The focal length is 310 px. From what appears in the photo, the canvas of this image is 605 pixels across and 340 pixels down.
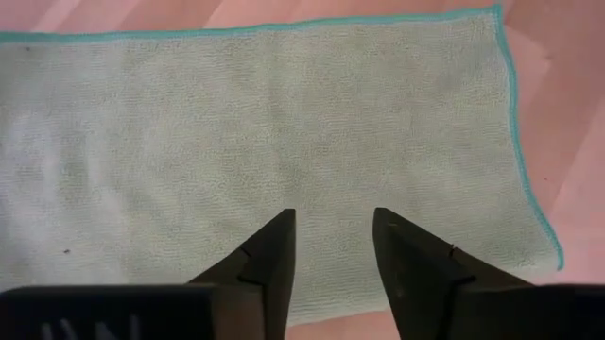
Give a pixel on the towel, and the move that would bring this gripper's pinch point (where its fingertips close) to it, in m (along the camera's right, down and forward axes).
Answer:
[265, 142], offset (-0.037, -0.040, 0.099)

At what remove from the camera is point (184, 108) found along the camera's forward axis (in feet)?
0.680

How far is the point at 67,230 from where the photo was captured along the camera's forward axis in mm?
191

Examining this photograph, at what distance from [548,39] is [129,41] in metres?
0.314

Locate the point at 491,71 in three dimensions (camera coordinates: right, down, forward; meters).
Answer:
(0.140, -0.077, 0.229)

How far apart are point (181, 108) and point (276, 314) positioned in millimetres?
170

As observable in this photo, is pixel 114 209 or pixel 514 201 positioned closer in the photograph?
pixel 114 209

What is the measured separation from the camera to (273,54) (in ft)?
0.714

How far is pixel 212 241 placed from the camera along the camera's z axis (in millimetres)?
197

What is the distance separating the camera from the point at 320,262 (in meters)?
0.199

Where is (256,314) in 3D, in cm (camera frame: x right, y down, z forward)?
(-0.9, 2.7, 5.8)

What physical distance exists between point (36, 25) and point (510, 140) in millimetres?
344

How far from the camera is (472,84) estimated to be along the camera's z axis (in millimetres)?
226

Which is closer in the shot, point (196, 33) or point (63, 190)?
point (63, 190)

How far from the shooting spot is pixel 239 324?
1.89 inches

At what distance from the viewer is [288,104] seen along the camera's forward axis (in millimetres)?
213

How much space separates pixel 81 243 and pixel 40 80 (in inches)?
4.44
